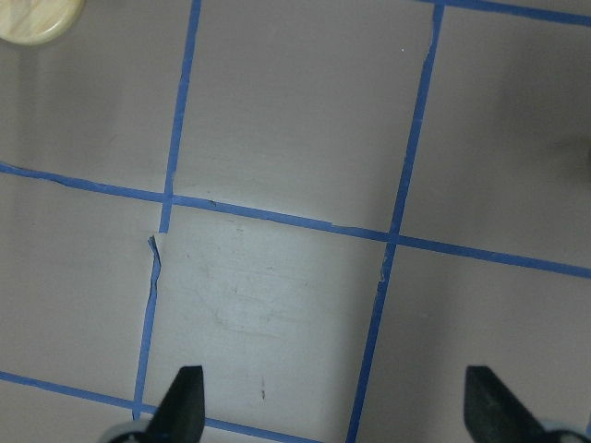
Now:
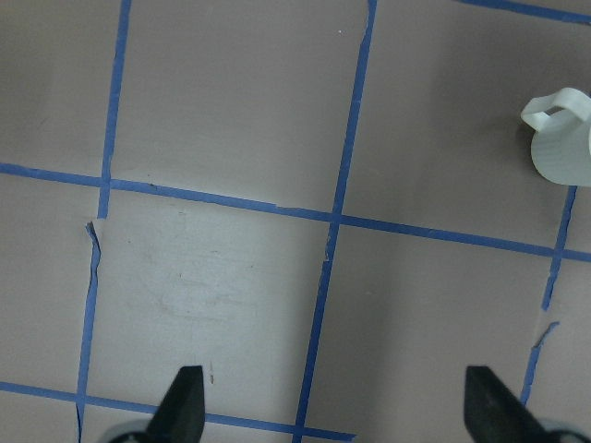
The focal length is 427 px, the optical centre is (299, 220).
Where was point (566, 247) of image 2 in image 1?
out of view
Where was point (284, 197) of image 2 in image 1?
[341, 216]
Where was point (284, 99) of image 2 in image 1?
[344, 118]
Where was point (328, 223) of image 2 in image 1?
[385, 243]
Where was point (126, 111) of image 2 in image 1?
[190, 129]
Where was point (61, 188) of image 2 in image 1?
[126, 203]
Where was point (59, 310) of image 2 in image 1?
[120, 320]
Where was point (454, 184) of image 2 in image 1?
[519, 206]
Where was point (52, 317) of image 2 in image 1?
[113, 325]
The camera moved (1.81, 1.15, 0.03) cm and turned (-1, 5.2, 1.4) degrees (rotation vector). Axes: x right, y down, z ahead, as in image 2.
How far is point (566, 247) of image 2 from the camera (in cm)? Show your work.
Same point in image 1: out of view, so can't triangulate
Depth by eye ≈ 44.9 cm
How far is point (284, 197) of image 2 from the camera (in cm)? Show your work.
Same point in image 1: (341, 216)
Lens distortion: small
Without the rotation = (341, 216) rotated by (1, -5.2, -1.4) degrees = (302, 208)
Disparity in x = 302 - 284 = 18 px
Pixels from centre = 302 - 299 = 3 px
Depth = (focal length * move right - pixels from centre * move ahead) / disparity = (427 * 1.81 - 3 * 0.03) / 18 = (772.87 - 0.09) / 18 = 772.78 / 18 = 42.9 cm
